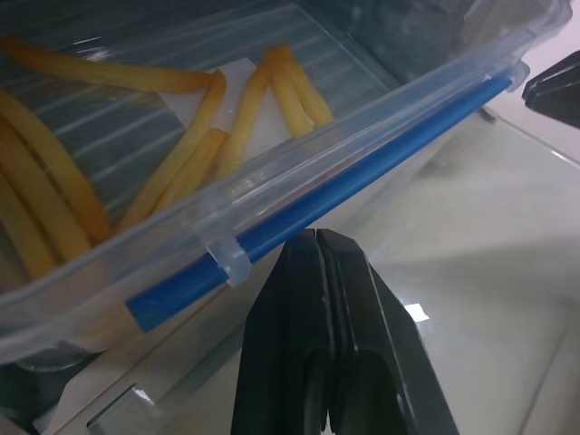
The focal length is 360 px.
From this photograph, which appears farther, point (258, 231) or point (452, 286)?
point (452, 286)

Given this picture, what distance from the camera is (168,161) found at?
13.9cm

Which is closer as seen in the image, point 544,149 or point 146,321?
point 146,321

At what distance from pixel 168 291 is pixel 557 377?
186 millimetres

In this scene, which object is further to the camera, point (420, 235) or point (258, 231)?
point (420, 235)

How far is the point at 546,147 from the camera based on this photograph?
0.790 feet

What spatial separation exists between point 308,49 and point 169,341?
166 mm

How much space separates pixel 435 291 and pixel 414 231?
0.110 feet

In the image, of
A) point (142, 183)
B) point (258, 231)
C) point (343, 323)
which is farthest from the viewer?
point (142, 183)

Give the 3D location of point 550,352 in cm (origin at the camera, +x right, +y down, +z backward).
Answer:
(12.6, 6.5, -17.1)

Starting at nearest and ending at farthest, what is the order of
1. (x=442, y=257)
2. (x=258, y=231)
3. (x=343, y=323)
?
(x=343, y=323)
(x=258, y=231)
(x=442, y=257)

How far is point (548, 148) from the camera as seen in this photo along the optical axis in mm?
241

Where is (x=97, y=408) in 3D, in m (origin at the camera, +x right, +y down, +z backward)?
(-0.059, 0.058, -0.108)

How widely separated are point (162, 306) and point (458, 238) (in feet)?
0.560

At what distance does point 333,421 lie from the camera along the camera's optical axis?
62mm

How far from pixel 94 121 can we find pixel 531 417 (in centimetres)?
22.6

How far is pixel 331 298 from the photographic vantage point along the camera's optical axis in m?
0.065

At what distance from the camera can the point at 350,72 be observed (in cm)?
19.9

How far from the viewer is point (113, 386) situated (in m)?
0.111

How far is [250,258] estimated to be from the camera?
8.2cm

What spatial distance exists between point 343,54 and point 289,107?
0.064 meters

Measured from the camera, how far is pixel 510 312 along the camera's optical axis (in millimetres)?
179

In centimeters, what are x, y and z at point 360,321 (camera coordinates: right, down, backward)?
(1.2, 1.8, -6.2)
